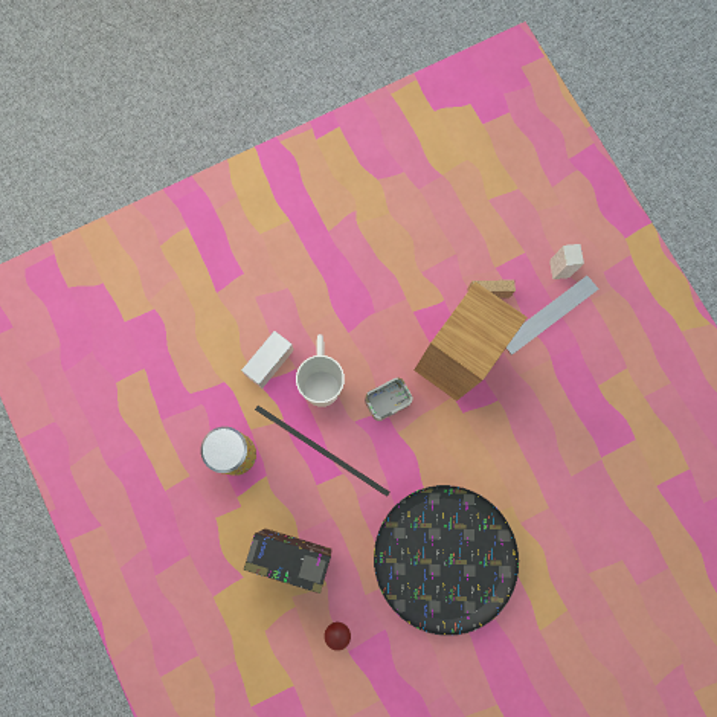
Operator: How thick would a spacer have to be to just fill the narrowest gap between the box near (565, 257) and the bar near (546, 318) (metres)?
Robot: 0.015 m
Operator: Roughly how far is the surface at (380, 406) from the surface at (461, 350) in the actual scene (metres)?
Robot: 0.227 m
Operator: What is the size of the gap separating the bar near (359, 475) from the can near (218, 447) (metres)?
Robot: 0.042 m
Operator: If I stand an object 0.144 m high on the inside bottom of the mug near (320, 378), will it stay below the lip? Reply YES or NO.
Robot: NO
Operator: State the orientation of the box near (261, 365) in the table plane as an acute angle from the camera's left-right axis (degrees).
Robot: 52 degrees
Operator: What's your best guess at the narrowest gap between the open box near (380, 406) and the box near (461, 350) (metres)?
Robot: 0.030 m
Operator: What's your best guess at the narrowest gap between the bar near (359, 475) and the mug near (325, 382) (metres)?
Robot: 0.049 m
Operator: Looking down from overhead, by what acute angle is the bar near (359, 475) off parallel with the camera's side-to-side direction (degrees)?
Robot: 33 degrees
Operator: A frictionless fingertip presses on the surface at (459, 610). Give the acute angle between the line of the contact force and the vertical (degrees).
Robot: 2 degrees
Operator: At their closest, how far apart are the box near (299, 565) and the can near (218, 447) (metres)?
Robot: 0.091 m
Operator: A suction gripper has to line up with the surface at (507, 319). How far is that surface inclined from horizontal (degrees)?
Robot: 0 degrees
